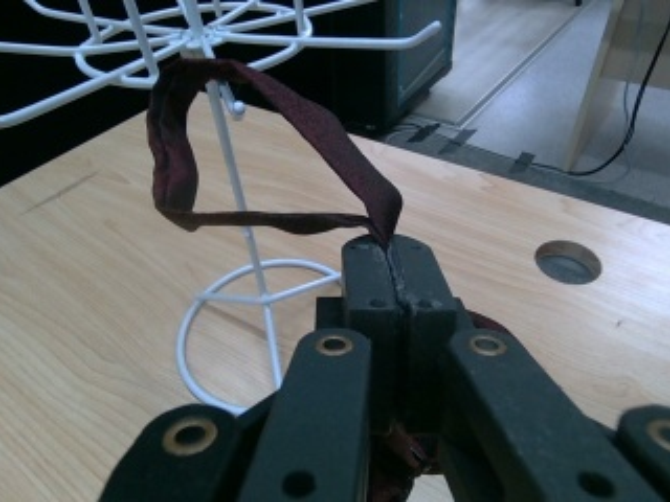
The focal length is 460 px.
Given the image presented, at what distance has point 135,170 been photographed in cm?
50.7

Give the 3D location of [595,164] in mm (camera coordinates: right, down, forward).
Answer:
(898, -300, 1536)

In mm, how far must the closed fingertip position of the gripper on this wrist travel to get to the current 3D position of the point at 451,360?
42

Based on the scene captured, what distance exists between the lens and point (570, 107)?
1831 millimetres

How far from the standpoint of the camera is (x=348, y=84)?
1664 mm

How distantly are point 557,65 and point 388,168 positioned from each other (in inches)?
82.14

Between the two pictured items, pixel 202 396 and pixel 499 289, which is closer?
pixel 202 396

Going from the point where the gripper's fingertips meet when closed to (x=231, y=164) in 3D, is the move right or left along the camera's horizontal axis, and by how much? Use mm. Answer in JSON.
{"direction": "left", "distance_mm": 68}

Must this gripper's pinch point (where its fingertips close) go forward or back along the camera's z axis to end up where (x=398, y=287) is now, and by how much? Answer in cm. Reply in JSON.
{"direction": "back", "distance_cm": 2.3}

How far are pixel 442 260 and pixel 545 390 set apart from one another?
310 mm

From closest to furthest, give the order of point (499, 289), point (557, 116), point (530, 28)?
point (499, 289) < point (557, 116) < point (530, 28)

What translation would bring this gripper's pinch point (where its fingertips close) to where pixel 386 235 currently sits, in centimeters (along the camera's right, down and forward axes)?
(0.1, -1.0, 0.3)

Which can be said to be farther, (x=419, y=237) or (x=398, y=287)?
(x=419, y=237)

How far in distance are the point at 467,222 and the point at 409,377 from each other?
1.095 ft

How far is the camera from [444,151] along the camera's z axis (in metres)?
1.704

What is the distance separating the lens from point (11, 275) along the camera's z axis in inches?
15.82

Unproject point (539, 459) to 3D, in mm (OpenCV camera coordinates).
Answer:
(23, 23, 50)

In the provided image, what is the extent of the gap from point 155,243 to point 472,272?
0.276 meters

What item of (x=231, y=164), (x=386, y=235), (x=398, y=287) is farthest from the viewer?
(x=231, y=164)

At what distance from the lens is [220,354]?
0.321 m

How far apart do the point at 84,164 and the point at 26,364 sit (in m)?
0.275

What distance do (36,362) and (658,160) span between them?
181.6 cm

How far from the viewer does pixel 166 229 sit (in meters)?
0.427

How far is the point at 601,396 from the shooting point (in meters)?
0.272

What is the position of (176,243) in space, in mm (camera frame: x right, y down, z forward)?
(-141, -7, 411)

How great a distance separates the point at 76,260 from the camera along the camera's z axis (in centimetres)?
40.7
